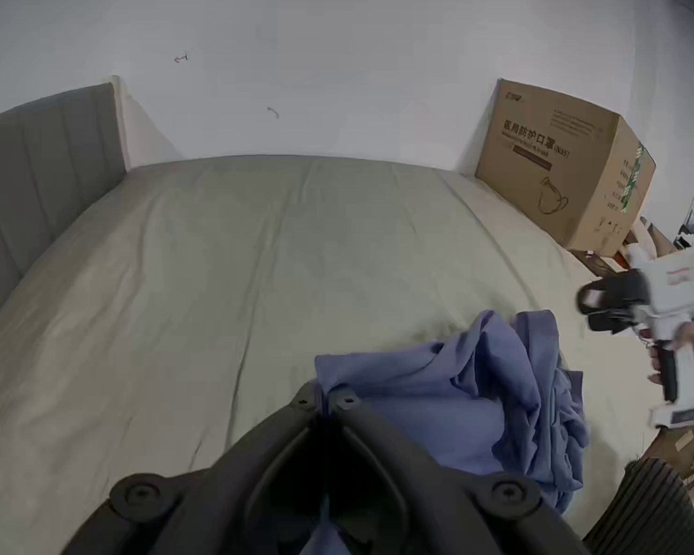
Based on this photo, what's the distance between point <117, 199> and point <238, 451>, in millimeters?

813 mm

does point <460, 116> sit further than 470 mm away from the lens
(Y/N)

Y

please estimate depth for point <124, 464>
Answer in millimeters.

147 mm

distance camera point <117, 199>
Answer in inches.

20.9 in

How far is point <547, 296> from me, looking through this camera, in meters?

0.460 m

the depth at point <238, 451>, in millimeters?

62 mm

